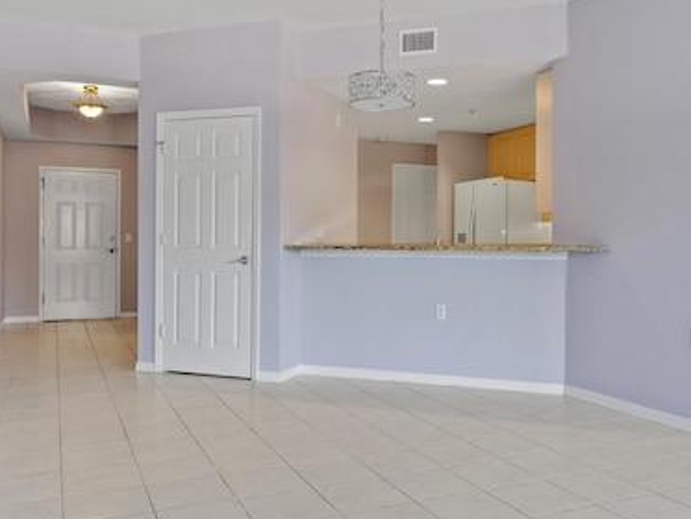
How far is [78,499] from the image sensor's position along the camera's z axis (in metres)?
2.88

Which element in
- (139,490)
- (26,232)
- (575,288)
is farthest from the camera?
(26,232)

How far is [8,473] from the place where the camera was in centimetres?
320

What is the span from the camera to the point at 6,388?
500cm

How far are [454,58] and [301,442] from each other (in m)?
2.86

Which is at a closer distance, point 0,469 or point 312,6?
point 0,469

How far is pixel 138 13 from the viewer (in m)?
4.97

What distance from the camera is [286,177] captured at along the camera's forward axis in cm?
519

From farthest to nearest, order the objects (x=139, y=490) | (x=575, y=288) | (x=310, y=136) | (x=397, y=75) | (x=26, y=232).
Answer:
(x=26, y=232), (x=310, y=136), (x=575, y=288), (x=397, y=75), (x=139, y=490)

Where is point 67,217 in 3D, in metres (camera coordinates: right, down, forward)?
(-3.54, -0.54, 9.06)

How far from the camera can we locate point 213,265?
5.32m

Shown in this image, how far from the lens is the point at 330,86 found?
5615 millimetres

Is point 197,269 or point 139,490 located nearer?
point 139,490

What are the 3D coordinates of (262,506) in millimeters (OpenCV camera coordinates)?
(-324, 965, 2790)

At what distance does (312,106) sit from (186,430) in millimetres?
2795

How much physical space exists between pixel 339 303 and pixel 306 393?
84 cm

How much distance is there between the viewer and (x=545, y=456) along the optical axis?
134 inches

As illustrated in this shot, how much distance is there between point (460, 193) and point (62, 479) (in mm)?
5738

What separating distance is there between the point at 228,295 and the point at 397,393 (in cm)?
147

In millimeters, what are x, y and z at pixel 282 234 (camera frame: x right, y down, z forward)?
(-459, -186, 5168)

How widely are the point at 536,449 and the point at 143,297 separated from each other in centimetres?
330

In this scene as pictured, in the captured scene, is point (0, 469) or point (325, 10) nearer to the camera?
point (0, 469)

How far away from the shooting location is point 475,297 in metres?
4.96
